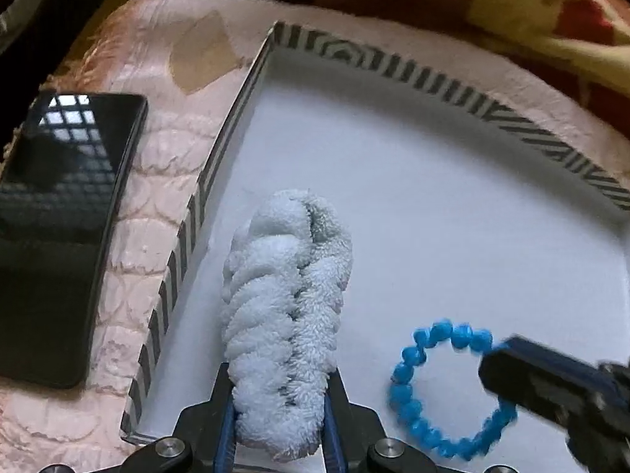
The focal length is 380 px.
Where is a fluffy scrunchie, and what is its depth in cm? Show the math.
Position in the image: (288, 315)
Endpoints: (221, 314), (337, 333)
Span in the image = √((337 − 221)² + (333 − 314)²) = 118 px
Real span ≈ 3.5 cm
Depth = focal length × real span ÷ span in the image = 380 × 3.5 ÷ 118 = 11.3 cm
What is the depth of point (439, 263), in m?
0.186
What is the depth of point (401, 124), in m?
0.208
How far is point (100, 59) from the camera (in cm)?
18.9
